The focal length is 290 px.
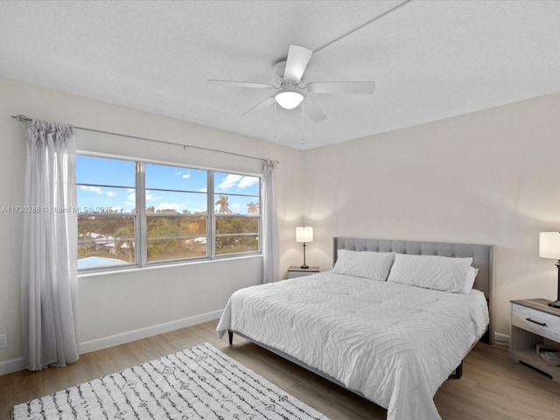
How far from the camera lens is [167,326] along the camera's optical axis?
360 centimetres

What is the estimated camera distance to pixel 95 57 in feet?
7.47

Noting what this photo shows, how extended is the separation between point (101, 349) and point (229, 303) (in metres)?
1.45

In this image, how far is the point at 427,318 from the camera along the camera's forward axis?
7.45 feet

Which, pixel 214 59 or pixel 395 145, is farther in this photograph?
pixel 395 145

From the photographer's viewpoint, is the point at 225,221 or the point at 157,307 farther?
the point at 225,221

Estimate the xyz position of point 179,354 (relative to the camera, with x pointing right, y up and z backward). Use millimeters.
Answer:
(-1037, -1498, -2971)

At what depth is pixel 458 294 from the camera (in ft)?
9.83

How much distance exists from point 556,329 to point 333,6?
3.13m

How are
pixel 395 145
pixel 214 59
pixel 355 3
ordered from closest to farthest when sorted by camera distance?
1. pixel 355 3
2. pixel 214 59
3. pixel 395 145

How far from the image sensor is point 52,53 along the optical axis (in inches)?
88.0

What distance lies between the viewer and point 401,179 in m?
4.10

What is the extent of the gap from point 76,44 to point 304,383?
321 centimetres

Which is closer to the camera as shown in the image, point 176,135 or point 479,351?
point 479,351

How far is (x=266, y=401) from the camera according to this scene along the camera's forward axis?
7.25ft

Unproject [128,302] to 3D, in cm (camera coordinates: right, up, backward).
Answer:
(-175, -107, -331)

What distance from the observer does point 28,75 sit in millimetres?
2586

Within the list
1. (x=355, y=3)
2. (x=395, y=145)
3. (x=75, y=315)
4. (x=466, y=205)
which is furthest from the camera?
(x=395, y=145)

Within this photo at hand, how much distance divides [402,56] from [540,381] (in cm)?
297

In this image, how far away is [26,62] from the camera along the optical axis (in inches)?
92.7

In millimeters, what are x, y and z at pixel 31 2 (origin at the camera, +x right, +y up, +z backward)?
(-1471, 1232, -1702)

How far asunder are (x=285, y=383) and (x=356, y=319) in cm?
86

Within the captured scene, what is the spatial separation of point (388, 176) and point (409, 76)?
1851 millimetres
